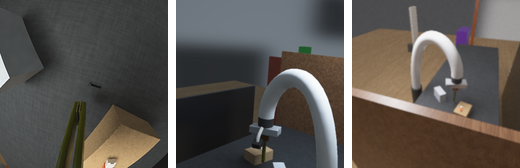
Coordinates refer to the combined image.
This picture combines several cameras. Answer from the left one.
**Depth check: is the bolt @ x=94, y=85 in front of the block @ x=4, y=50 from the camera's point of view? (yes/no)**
no

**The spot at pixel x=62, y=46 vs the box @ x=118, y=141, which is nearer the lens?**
box @ x=118, y=141

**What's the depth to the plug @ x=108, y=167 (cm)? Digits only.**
9.6

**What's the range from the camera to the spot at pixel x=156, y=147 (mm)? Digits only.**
158

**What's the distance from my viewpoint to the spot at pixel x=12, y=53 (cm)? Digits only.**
7.6

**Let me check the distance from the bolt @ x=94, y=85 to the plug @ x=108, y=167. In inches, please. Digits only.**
4.5

